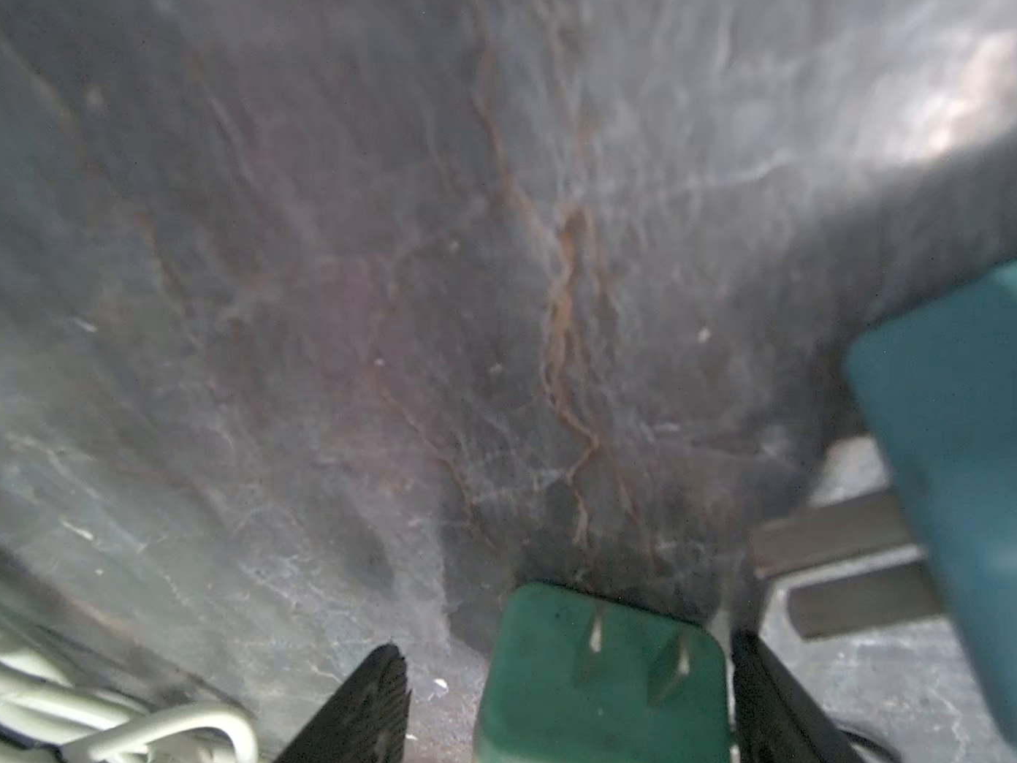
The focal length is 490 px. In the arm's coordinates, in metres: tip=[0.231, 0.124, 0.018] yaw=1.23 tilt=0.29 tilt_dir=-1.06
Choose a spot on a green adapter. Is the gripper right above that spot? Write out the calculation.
Green adapter: pixel (601, 710)
Going straight down, the gripper lands at: (569, 685)
Error right in the picture ~ 0.006 m
Error up in the picture ~ 0.009 m, ignoring height (the point only appears below the landing spot because of the viewpoint)
Picture right, in the arm's axes = (cos(yaw), sin(yaw)) = (cos(1.23), sin(1.23)) = (0.334, 0.942)
Picture up, in the arm's axes = (-sin(yaw), cos(yaw)) = (-0.942, 0.334)
Move = error right * picture right + error up * picture up = 0.006 * (0.334, 0.942) + 0.009 * (-0.942, 0.334) = (-0.006, 0.009) m
New position = tip + move = (0.231, 0.124) + (-0.006, 0.009) = (0.225, 0.133) m
Distance to move = sqrt((-0.006)**2 + 0.009**2) = 0.011 m
Lined up (within 0.02 m)? 0.011 < 0.02, so yes
